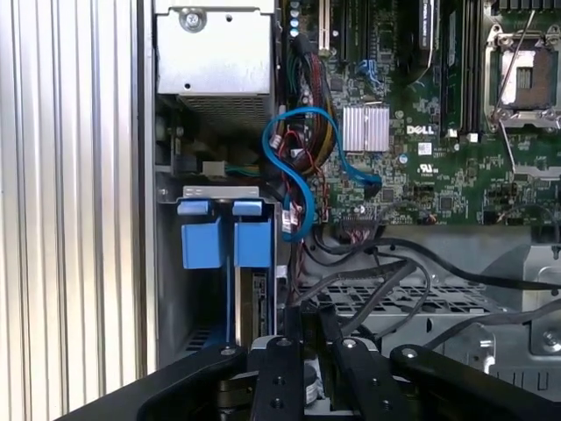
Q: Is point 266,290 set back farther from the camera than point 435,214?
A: No.
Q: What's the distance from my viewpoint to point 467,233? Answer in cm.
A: Somewhere near 35.6 centimetres.
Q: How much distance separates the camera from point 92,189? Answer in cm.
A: It's about 35.0 centimetres away.
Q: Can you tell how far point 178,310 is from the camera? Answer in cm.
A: Somewhere near 24.6 centimetres.
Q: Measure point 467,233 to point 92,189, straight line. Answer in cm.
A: It comes to 38.7 centimetres.
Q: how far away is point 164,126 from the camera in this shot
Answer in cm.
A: Depth: 20.9 centimetres.
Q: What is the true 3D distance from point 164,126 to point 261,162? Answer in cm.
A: My estimate is 10.8 centimetres.
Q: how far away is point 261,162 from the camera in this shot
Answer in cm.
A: 30.2 centimetres or so.
